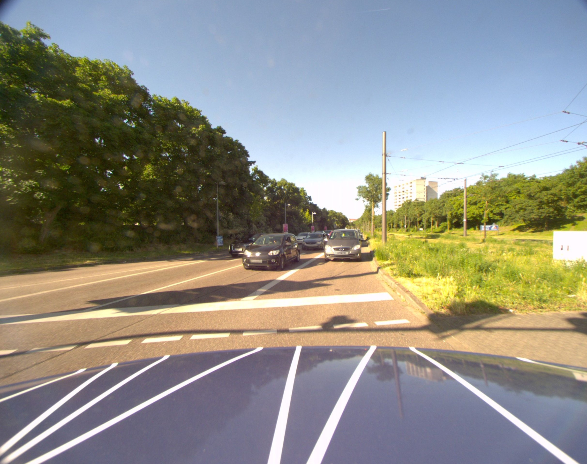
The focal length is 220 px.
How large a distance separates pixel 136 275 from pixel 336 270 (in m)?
8.23

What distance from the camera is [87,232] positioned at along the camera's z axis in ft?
46.8

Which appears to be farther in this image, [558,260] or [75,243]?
[75,243]

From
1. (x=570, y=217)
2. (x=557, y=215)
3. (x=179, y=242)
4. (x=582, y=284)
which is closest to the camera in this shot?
(x=582, y=284)

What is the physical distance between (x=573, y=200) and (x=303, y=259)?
55.1 m

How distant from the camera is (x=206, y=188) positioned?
19.7 meters

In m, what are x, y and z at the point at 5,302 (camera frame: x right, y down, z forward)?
(-7.46, 1.82, 5.91)

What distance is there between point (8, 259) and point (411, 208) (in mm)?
63050

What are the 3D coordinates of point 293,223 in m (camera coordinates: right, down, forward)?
(0.17, -1.91, 52.61)

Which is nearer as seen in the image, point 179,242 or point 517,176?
point 179,242

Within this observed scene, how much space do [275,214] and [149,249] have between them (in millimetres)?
29209

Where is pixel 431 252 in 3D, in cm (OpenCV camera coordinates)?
(629, 94, 985)

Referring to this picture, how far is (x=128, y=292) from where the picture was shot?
6448mm

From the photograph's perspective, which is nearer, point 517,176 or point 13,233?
point 13,233

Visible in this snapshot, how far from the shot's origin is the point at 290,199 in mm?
40693

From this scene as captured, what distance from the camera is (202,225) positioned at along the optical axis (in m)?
24.6

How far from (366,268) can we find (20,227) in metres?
18.6

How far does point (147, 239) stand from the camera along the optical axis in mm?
17437

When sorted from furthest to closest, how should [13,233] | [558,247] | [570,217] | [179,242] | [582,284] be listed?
1. [570,217]
2. [179,242]
3. [13,233]
4. [558,247]
5. [582,284]

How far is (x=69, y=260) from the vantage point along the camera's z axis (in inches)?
486

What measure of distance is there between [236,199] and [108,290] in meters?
17.7

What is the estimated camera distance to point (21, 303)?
5772 mm

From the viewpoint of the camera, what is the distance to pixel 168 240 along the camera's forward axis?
61.5 ft
